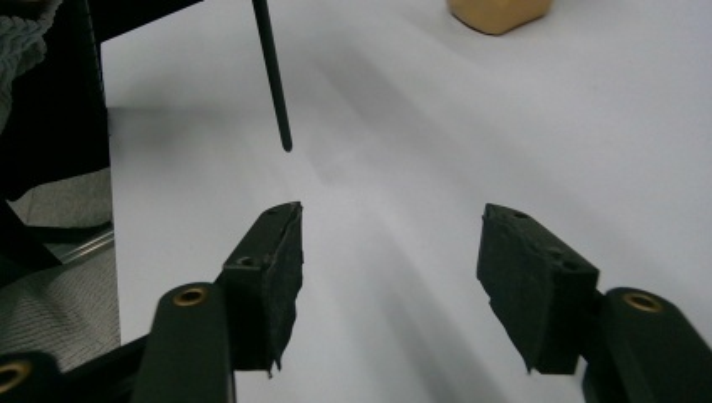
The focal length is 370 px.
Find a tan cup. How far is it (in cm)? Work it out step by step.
Location: (502, 17)
Edge pixels: (457, 17), (538, 17)
Apparent size = 538 - 457 = 81 px
Physical size ~ 5.9 cm
Depth = focal length * physical size / apparent size = 370 * 5.9 / 81 = 27.0 cm
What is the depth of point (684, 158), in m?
0.178
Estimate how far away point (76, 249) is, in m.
1.183
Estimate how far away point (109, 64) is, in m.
0.398
